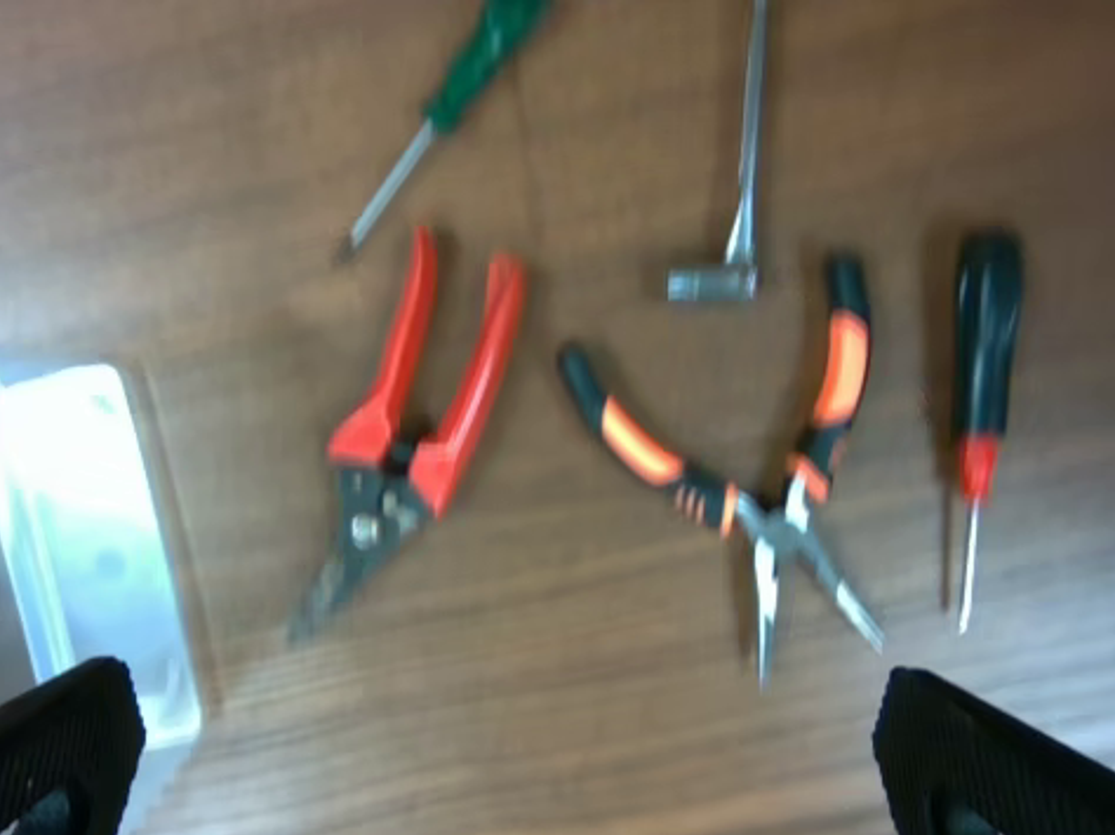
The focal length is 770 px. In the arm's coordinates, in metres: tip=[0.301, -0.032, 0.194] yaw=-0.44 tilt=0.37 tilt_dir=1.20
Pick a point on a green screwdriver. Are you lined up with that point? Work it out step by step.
Green screwdriver: pixel (504, 38)
Where the gripper would land: (522, 480)
Error right in the picture: about -0.008 m
Error up in the picture: about 0.164 m
Picture right, in the arm's axes = (cos(yaw), sin(yaw)) = (cos(-0.44), sin(-0.44)) = (0.905, -0.426)
Picture up, in the arm's axes = (-sin(yaw), cos(yaw)) = (0.426, 0.905)
Move = error right * picture right + error up * picture up = -0.008 * (0.905, -0.426) + 0.164 * (0.426, 0.905) = (0.063, 0.152) m
Goal = tip + move = (0.301, -0.032) + (0.063, 0.152) = (0.364, 0.120) m
Distance to move = sqrt(0.063^2 + 0.152^2) = 0.165 m
Lined up (within 0.02 m)? 0.165 >= 0.02, so no
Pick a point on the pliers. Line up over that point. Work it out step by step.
Pliers: pixel (396, 471)
Where the gripper would land: (522, 480)
Error right in the picture: about -0.048 m
Error up in the picture: about 0.004 m
Picture right, in the arm's axes = (cos(yaw), sin(yaw)) = (cos(-0.44), sin(-0.44)) = (0.905, -0.426)
Picture up, in the arm's axes = (-sin(yaw), cos(yaw)) = (0.426, 0.905)
Move = error right * picture right + error up * picture up = -0.048 * (0.905, -0.426) + 0.004 * (0.426, 0.905) = (-0.042, 0.024) m
Goal = tip + move = (0.301, -0.032) + (-0.042, 0.024) = (0.259, -0.008) m
Distance to move = sqrt((-0.042)^2 + 0.024^2) = 0.048 m
Already lined up (within 0.02 m)? 0.048 >= 0.02, so no
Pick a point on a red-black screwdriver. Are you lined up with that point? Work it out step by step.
Red-black screwdriver: pixel (991, 281)
Where the gripper would land: (522, 480)
Error right in the picture: about 0.166 m
Error up in the picture: about 0.076 m
Picture right, in the arm's axes = (cos(yaw), sin(yaw)) = (cos(-0.44), sin(-0.44)) = (0.905, -0.426)
Picture up, in the arm's axes = (-sin(yaw), cos(yaw)) = (0.426, 0.905)
Move = error right * picture right + error up * picture up = 0.166 * (0.905, -0.426) + 0.076 * (0.426, 0.905) = (0.183, -0.002) m
Goal = tip + move = (0.301, -0.032) + (0.183, -0.002) = (0.484, -0.034) m
Distance to move = sqrt(0.183^2 + (-0.002)^2) = 0.183 m
Lined up (within 0.02 m)? 0.183 >= 0.02, so no
